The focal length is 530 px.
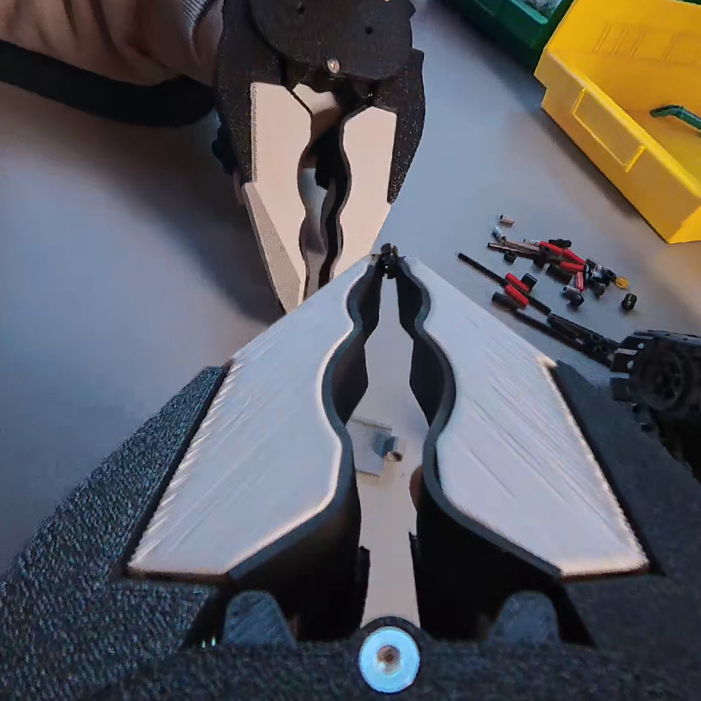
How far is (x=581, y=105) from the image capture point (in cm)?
40.6

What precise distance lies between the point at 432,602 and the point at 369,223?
153 millimetres

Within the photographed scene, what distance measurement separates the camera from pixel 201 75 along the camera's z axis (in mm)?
302

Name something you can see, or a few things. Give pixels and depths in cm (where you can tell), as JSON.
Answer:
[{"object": "green bin", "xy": [504, 2], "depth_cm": 49.1}, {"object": "small dark pin", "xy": [386, 254]}]

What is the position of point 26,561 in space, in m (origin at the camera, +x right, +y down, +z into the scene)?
(-0.038, 0.025, 0.070)

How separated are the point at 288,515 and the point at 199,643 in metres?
0.017

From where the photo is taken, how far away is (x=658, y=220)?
376 mm

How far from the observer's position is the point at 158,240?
0.273 metres

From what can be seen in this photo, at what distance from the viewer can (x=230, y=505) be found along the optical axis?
0.074 meters

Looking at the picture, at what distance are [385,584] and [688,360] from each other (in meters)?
0.175

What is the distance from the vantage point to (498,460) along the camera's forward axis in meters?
0.077

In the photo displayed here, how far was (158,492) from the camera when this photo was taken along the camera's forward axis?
3.01 inches

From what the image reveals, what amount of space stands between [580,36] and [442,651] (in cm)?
51.6

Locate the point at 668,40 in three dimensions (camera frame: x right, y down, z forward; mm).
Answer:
(303, -295, 461)

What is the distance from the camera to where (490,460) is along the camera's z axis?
0.077 meters
